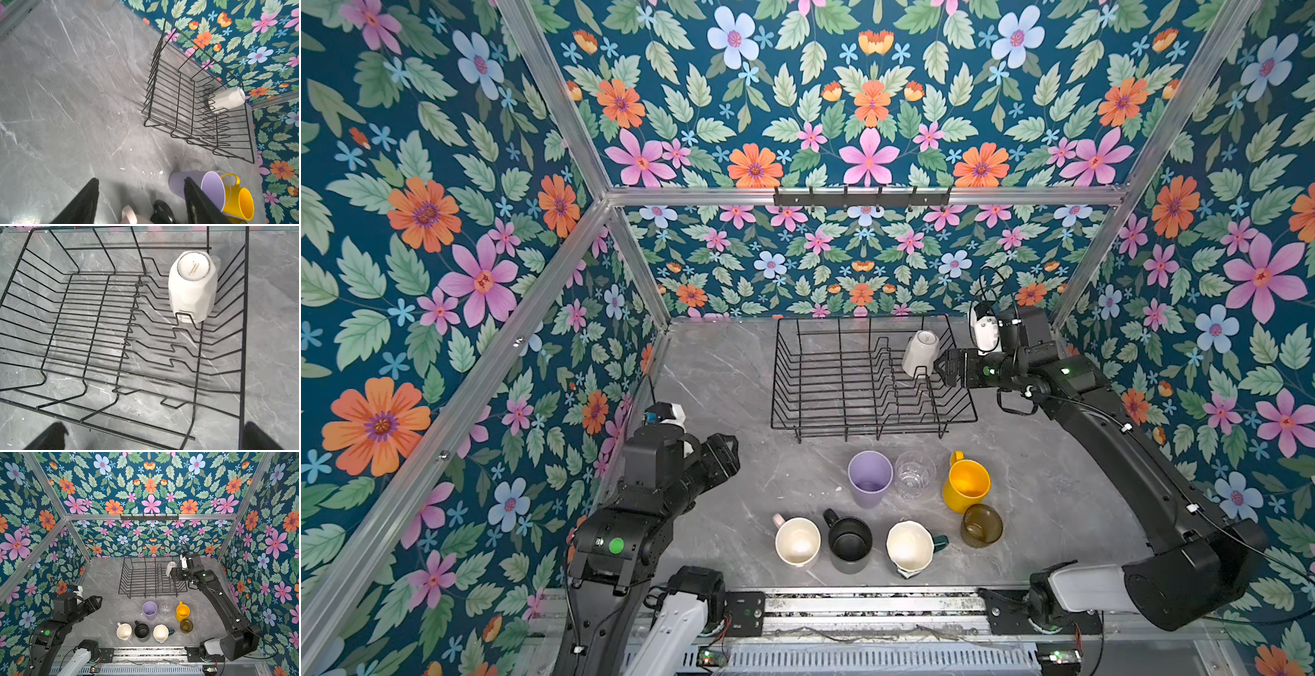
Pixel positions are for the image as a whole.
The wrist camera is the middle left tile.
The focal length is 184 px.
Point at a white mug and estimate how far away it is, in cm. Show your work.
Pixel: (193, 286)
Edge pixels: (168, 284), (216, 289)
Size in the image = √((216 - 168)² + (289 - 284)²) = 48 px
Real size ≈ 7.1 cm
Distance = focal length × real size / size in the image = 184 × 7.1 / 48 = 27.2 cm
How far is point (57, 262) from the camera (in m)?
0.53
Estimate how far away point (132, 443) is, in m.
0.34
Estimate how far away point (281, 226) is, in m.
0.41
